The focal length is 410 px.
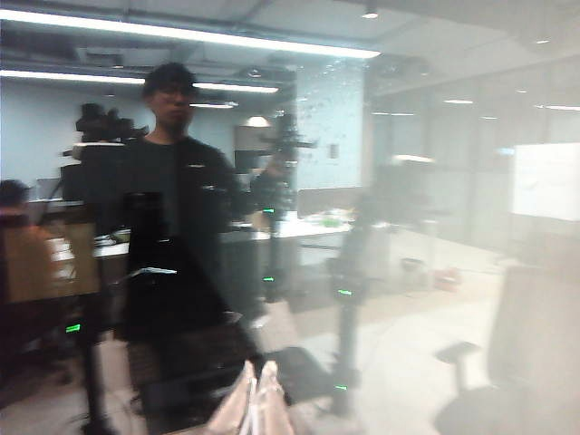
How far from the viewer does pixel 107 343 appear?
1.387 m

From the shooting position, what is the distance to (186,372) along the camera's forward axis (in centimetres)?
130.3

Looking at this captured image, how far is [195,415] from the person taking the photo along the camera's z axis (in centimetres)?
111.9

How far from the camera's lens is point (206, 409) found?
44.22 inches

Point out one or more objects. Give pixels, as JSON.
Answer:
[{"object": "glass", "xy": [435, 227]}]

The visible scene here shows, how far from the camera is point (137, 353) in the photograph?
1350mm

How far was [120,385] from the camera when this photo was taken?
1.243m
